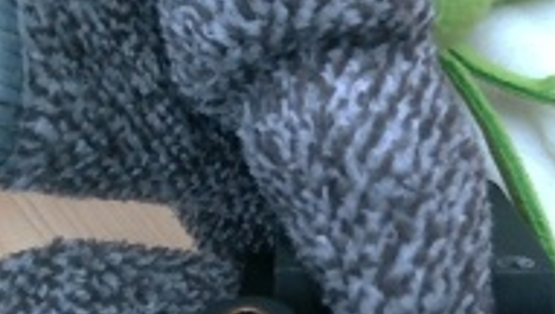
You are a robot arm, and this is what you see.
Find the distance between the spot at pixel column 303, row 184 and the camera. About 7.2 cm
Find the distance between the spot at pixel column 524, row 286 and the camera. About 7.5 cm
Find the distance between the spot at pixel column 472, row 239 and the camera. About 7.1 cm
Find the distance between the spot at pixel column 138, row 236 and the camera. About 22.4 cm
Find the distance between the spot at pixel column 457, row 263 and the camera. About 7.0 cm
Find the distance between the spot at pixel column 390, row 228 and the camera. About 6.9 cm
